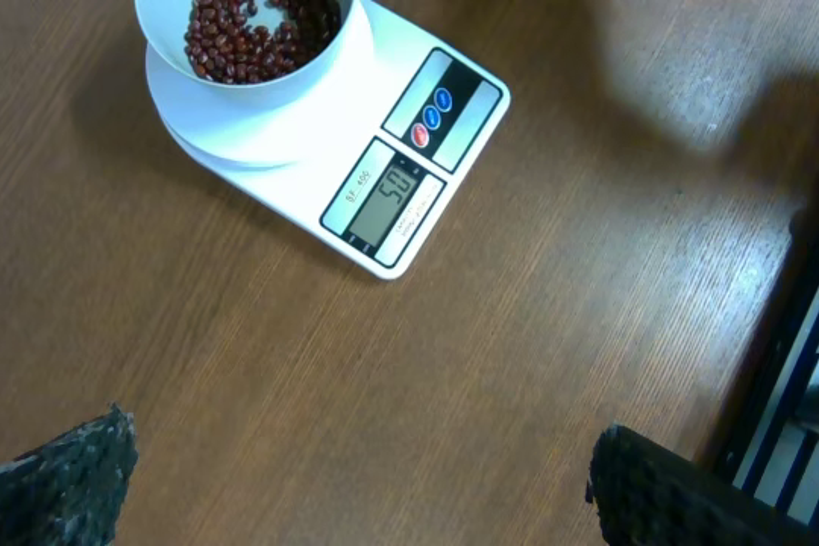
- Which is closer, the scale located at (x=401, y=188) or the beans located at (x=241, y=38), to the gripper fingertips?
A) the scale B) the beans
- A)
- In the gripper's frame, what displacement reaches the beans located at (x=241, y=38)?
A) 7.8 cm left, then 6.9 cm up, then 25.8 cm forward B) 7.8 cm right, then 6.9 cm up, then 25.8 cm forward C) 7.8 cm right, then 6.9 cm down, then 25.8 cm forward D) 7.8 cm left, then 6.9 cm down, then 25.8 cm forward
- A)
